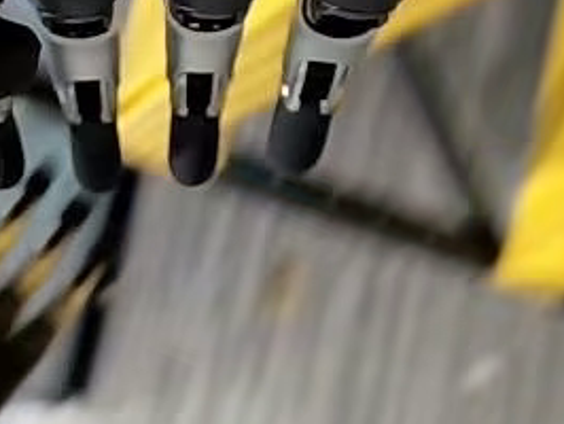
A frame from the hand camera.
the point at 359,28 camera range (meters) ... 0.14
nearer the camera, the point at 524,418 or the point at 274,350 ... point at 524,418
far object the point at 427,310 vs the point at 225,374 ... point at 225,374
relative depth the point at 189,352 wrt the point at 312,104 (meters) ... 1.03
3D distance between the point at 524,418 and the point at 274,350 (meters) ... 0.39
